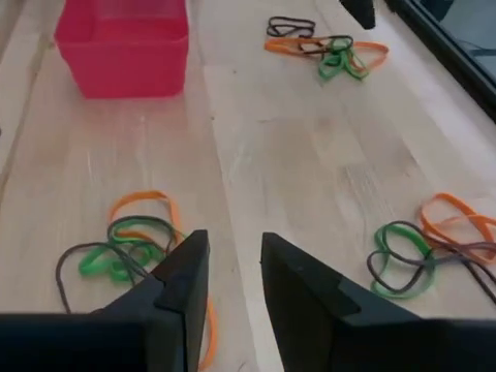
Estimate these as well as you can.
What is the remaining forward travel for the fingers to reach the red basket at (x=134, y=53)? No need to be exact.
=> 243 mm in the pointing direction.
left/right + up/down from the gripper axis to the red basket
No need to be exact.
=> Move 79 mm to the left and 64 mm up.
